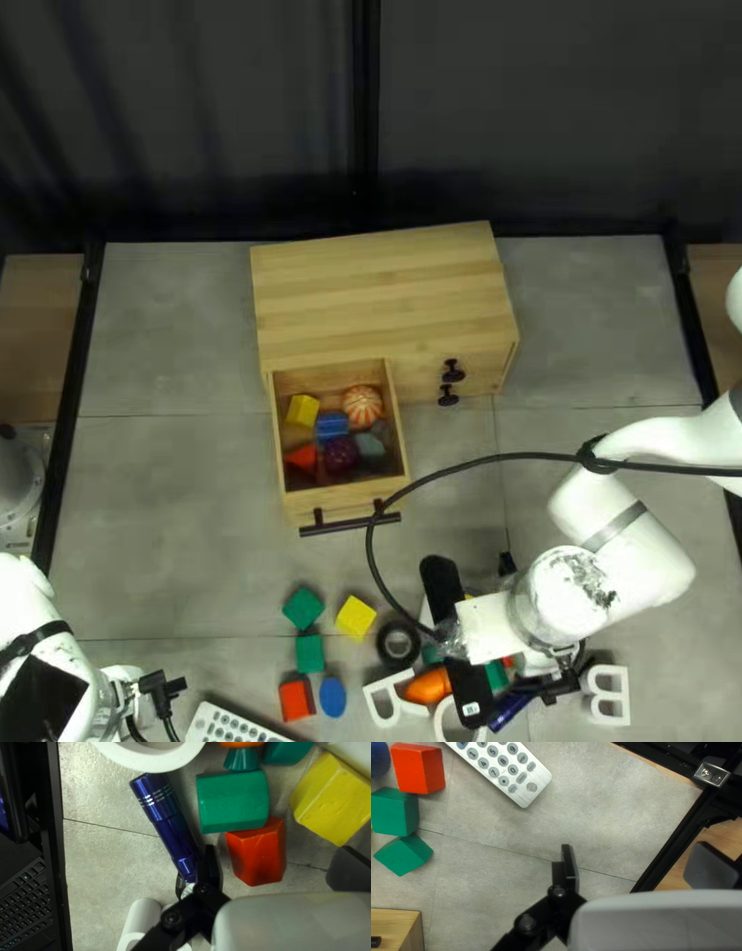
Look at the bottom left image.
far object the blue flashlight located at column 168, row 826 vs the point at column 9, row 894 - the point at column 9, row 894
far object the point at column 194, row 850 vs the point at column 183, row 882 - the point at column 183, row 882
far object the point at column 157, row 936 vs the red block located at column 256, row 854 - the red block located at column 256, row 854
far object the point at column 180, row 781 vs the point at column 66, row 885 - the point at column 66, row 885
the point at column 136, row 862 z distance from camera - 0.18m
